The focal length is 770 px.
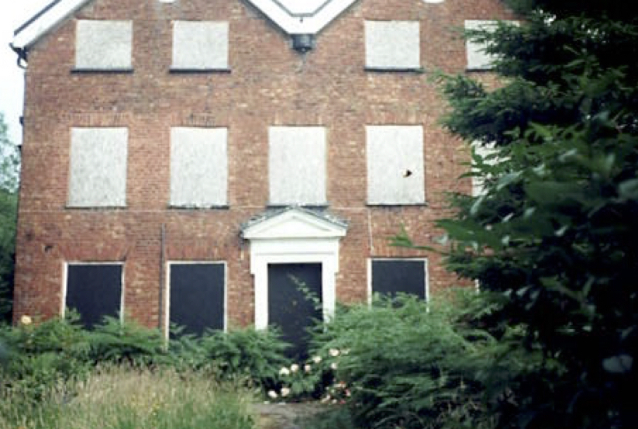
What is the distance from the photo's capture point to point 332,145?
17.1m

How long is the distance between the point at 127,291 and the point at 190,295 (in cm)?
132

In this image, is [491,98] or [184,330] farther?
[184,330]

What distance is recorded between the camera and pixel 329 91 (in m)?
17.3

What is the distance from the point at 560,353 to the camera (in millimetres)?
2617

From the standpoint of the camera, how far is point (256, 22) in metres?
17.5

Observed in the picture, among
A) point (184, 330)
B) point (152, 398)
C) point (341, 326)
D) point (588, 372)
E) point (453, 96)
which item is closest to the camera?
point (588, 372)

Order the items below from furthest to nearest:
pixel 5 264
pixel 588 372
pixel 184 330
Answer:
pixel 5 264
pixel 184 330
pixel 588 372

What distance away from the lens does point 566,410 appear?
7.78 ft

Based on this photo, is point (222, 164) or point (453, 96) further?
point (222, 164)

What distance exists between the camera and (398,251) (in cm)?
1688

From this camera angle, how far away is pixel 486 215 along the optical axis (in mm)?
3741

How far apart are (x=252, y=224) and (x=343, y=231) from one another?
195 cm

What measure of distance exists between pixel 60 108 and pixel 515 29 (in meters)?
10.9

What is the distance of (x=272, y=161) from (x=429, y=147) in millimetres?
3518

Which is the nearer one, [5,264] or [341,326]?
[341,326]

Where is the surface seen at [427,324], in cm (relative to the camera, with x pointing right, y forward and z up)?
(121, 865, -122)

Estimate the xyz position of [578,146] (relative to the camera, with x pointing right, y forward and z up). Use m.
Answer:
(0.76, 2.25, 0.20)

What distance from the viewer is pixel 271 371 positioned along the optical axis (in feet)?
49.0

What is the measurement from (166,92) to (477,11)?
742cm

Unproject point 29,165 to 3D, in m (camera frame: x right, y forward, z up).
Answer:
(-6.22, 16.61, 1.05)

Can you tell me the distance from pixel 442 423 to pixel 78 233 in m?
10.9

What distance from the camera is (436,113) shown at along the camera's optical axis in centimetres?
1731
